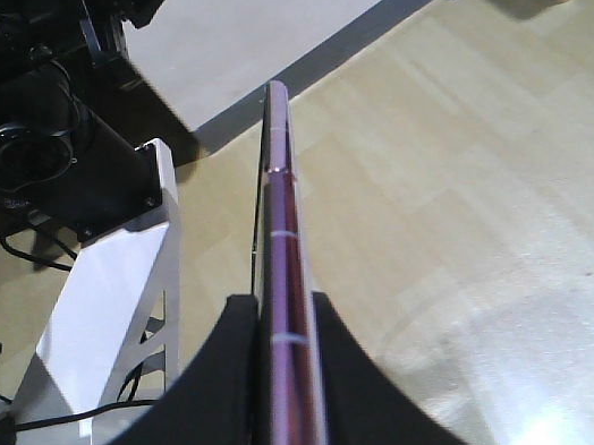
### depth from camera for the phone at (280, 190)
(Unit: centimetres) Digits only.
12.8

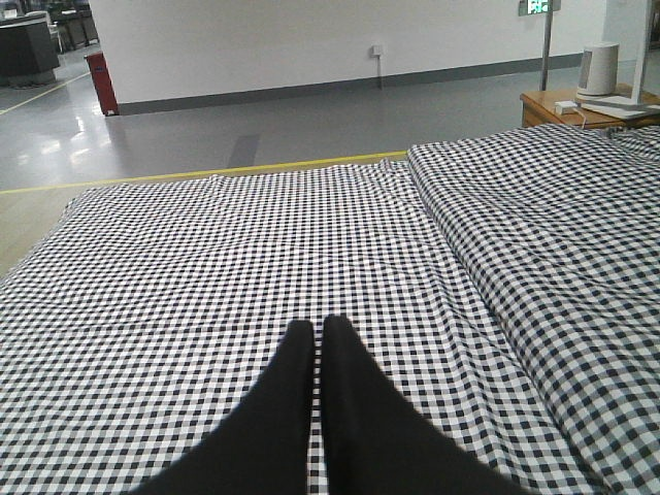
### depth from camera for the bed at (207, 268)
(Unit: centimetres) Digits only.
106.5

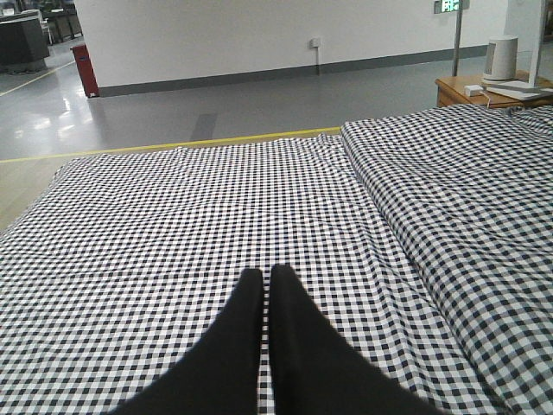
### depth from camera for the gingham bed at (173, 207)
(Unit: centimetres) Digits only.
115.4

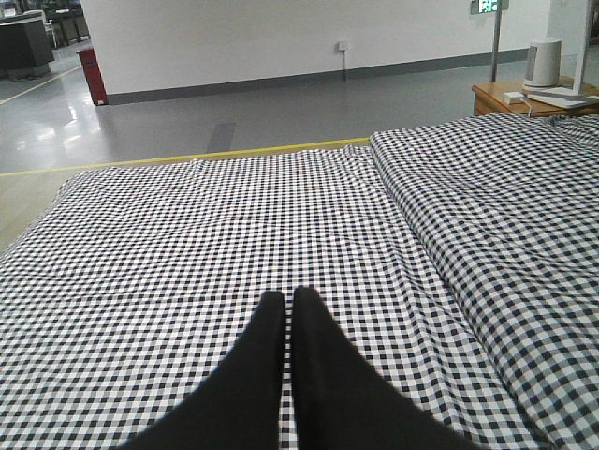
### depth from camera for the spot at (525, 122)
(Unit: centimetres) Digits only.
129.5

